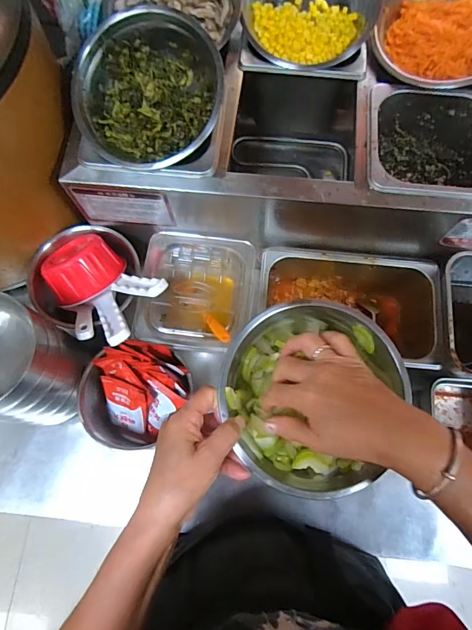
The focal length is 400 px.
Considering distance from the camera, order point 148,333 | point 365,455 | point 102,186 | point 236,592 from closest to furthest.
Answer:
point 365,455
point 236,592
point 102,186
point 148,333

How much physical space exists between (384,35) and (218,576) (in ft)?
2.335

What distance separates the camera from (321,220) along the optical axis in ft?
1.980

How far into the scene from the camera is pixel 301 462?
38.5cm

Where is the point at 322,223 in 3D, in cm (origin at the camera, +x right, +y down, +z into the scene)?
(13.3, -13.9, 60.4)

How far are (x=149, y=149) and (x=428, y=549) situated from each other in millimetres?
667

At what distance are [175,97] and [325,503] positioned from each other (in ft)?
1.919

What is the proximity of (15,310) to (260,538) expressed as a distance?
37.6cm

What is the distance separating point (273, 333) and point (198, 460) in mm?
175

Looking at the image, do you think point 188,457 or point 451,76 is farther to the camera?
point 451,76

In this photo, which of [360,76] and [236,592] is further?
[360,76]

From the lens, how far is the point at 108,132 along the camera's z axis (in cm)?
51.3

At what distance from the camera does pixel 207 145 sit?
0.497 m

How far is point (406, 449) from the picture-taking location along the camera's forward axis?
29.4 cm

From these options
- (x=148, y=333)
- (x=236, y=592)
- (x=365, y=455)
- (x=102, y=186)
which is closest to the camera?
(x=365, y=455)

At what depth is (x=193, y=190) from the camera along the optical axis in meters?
0.507

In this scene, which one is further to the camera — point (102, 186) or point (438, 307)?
point (438, 307)

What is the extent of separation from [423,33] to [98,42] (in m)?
0.420

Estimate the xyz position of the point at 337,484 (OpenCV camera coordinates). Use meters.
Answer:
(0.102, 0.170, 0.394)

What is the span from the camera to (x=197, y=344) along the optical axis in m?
0.558

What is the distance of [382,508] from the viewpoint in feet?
1.872

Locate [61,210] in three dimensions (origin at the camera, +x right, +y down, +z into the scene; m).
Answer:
(-0.248, -0.149, 0.575)

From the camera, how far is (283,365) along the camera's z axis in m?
0.382
